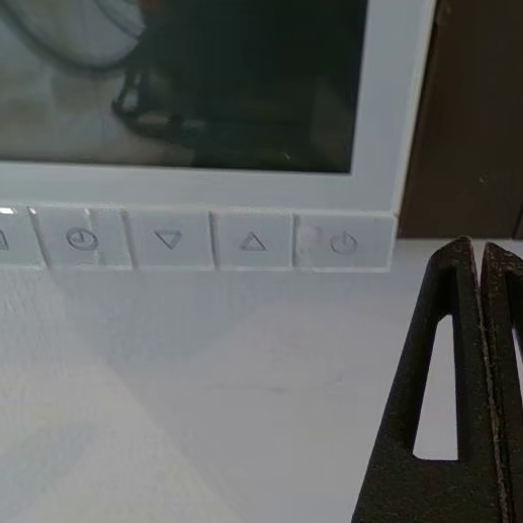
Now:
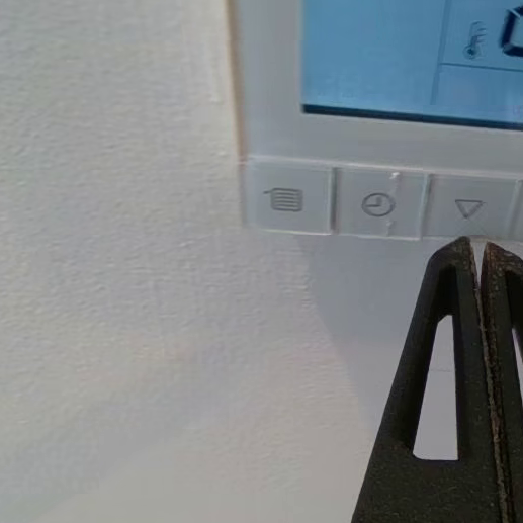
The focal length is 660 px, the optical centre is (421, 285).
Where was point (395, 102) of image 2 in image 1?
[67, 148]
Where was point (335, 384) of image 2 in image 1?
[124, 404]
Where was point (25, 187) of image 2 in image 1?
out of view
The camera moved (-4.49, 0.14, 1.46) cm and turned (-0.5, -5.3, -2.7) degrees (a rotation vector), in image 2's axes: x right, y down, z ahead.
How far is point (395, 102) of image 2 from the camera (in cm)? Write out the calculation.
Match in image 1: (67, 148)
Lens distortion: small
Corrected for the turn = (67, 148) rotated by (0.5, 5.3, 2.7) degrees = (148, 134)
Parallax in x = 148 - 395 = -247 px
Pixels from centre = 148 - 421 = -273 px
Depth = (focal length × move right - pixels from centre × move ahead) / parallax = (660 × (-4.49) - (-273) × 1.46) / (-247) = (-2963.4 - (-398.58)) / (-247) = -2564.82 / (-247) = 10.4 cm
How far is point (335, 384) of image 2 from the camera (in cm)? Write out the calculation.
Match in image 1: (124, 404)
Lens distortion: small
Corrected for the turn = (124, 404) rotated by (0.5, 5.3, 2.7) degrees = (190, 382)
Parallax in x = 190 - 335 = -145 px
Pixels from centre = 190 - 421 = -231 px
Depth = (focal length × move right - pixels from centre × move ahead) / parallax = (660 × (-4.49) - (-231) × 1.46) / (-145) = (-2963.4 - (-337.26)) / (-145) = -2626.14 / (-145) = 18.1 cm
